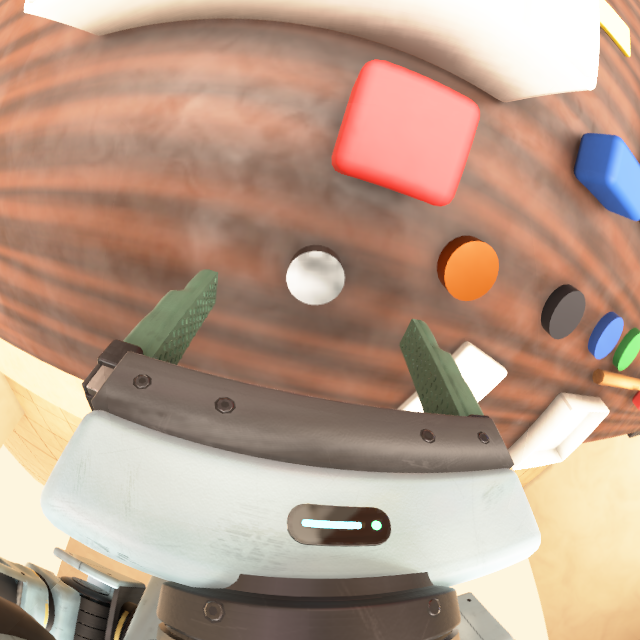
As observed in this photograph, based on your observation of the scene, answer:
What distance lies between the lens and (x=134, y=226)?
0.160 meters

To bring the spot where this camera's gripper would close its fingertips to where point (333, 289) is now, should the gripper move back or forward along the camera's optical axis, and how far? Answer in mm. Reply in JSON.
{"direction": "forward", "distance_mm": 20}

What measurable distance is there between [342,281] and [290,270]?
0.033 m

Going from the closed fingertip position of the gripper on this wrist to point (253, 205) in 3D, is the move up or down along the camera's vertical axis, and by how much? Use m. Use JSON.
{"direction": "up", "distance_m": 0.065}

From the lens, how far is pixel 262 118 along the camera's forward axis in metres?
0.130

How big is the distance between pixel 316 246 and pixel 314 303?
0.119 feet

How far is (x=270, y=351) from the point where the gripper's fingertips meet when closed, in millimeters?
78

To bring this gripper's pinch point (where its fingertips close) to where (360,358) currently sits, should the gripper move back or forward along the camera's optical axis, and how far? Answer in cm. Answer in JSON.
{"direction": "forward", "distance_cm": 6.7}

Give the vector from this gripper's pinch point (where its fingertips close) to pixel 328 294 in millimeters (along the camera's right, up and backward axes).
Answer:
(8, 11, -22)

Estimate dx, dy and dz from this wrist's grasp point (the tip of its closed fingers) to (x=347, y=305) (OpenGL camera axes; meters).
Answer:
(0.022, 0.005, -0.042)

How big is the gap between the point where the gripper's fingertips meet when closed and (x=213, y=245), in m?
0.083

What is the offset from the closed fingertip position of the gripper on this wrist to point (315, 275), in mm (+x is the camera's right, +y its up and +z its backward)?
(0, 22, -15)

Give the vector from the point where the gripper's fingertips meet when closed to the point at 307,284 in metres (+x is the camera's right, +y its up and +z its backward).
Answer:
(-0.005, 0.017, -0.018)

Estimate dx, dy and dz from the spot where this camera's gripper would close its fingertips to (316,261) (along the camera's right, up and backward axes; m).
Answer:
(0.001, 0.030, -0.011)

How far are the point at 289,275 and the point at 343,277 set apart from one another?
33 mm

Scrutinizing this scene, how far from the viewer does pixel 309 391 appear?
238 millimetres

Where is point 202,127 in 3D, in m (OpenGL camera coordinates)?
(-0.071, 0.117, -0.130)

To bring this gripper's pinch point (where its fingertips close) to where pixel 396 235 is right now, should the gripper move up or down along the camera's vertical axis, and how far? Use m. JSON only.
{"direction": "up", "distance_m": 0.049}

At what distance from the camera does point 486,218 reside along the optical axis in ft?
0.522

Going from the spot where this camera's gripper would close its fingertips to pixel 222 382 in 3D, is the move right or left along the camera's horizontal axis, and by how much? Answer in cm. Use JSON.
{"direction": "left", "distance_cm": 2.0}
